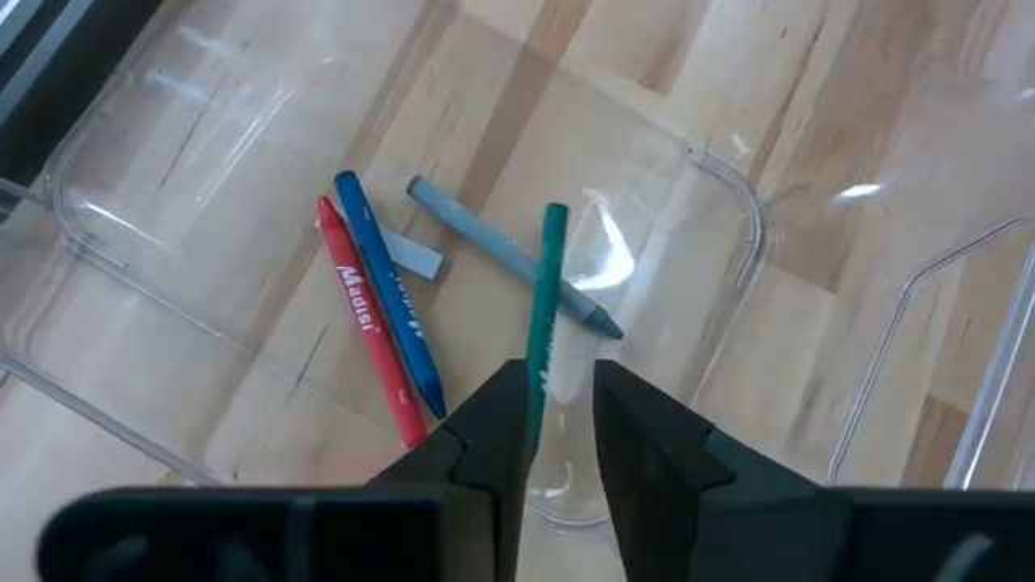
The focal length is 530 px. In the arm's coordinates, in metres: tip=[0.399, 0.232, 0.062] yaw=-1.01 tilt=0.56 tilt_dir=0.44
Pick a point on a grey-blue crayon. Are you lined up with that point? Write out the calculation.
Grey-blue crayon: pixel (484, 244)
Going straight down, the gripper lands at: (536, 394)
Gap right in the picture ≈ -0.019 m
Gap up in the picture ≈ 0.051 m
Picture right, in the arm's axes = (cos(yaw), sin(yaw)) = (cos(-1.01), sin(-1.01)) = (0.532, -0.847)
Picture up, in the arm's axes = (-sin(yaw), cos(yaw)) = (0.847, 0.532)
Move = gap right * picture right + gap up * picture up = -0.019 * (0.532, -0.847) + 0.051 * (0.847, 0.532) = (0.033, 0.043) m
Target = tip + move = (0.399, 0.232) + (0.033, 0.043) = (0.432, 0.275) m
Length of the move = sqrt(0.033^2 + 0.043^2) = 0.054 m
Lined up (within 0.02 m)? 0.054 >= 0.02, so no
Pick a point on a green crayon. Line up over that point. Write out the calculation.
Green crayon: pixel (547, 307)
Going straight down, the gripper lands at: (536, 394)
Gap right in the picture ≈ 0.003 m
Gap up in the picture ≈ 0.027 m
Picture right, in the arm's axes = (cos(yaw), sin(yaw)) = (cos(-1.01), sin(-1.01)) = (0.532, -0.847)
Picture up, in the arm's axes = (-sin(yaw), cos(yaw)) = (0.847, 0.532)
Move = gap right * picture right + gap up * picture up = 0.003 * (0.532, -0.847) + 0.027 * (0.847, 0.532) = (0.024, 0.012) m
Target = tip + move = (0.399, 0.232) + (0.024, 0.012) = (0.423, 0.244) m
Length of the move = sqrt(0.024^2 + 0.012^2) = 0.027 m
Lined up before the move (within 0.02 m)? 0.027 >= 0.02, so no
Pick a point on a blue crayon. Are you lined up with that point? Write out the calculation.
Blue crayon: pixel (388, 299)
Going straight down, the gripper lands at: (536, 394)
Gap right in the picture ≈ -0.050 m
Gap up in the picture ≈ 0.030 m
Picture right, in the arm's axes = (cos(yaw), sin(yaw)) = (cos(-1.01), sin(-1.01)) = (0.532, -0.847)
Picture up, in the arm's axes = (-sin(yaw), cos(yaw)) = (0.847, 0.532)
Move = gap right * picture right + gap up * picture up = -0.050 * (0.532, -0.847) + 0.030 * (0.847, 0.532) = (-0.001, 0.058) m
Target = tip + move = (0.399, 0.232) + (-0.001, 0.058) = (0.398, 0.290) m
Length of the move = sqrt((-0.001)^2 + 0.058^2) = 0.058 m
Lined up (within 0.02 m)? 0.058 >= 0.02, so no
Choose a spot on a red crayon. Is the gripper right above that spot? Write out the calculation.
Red crayon: pixel (371, 330)
Going straight down, the gripper lands at: (536, 394)
Gap right in the picture ≈ -0.055 m
Gap up in the picture ≈ 0.020 m
Picture right, in the arm's axes = (cos(yaw), sin(yaw)) = (cos(-1.01), sin(-1.01)) = (0.532, -0.847)
Picture up, in the arm's axes = (-sin(yaw), cos(yaw)) = (0.847, 0.532)
Move = gap right * picture right + gap up * picture up = -0.055 * (0.532, -0.847) + 0.020 * (0.847, 0.532) = (-0.012, 0.057) m
Target = tip + move = (0.399, 0.232) + (-0.012, 0.057) = (0.387, 0.289) m
Length of the move = sqrt((-0.012)^2 + 0.057^2) = 0.058 m
Lined up (within 0.02 m)? 0.058 >= 0.02, so no
